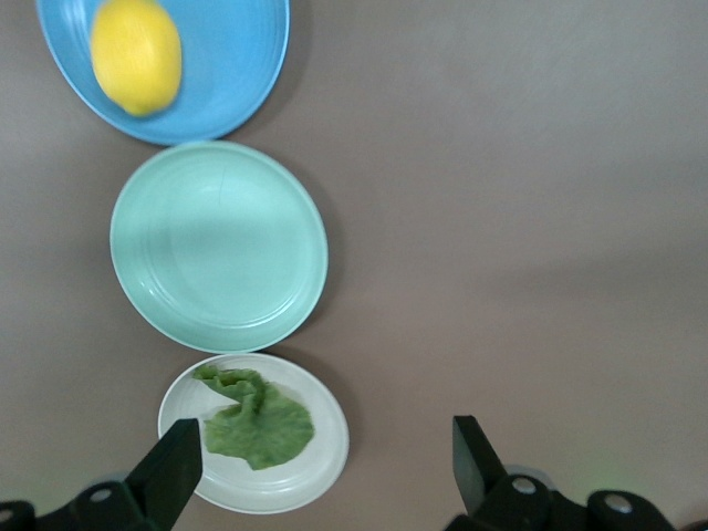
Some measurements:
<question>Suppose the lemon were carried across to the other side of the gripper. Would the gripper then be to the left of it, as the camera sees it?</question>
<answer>Yes.</answer>
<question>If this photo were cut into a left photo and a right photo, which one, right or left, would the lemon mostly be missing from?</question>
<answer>Right.</answer>
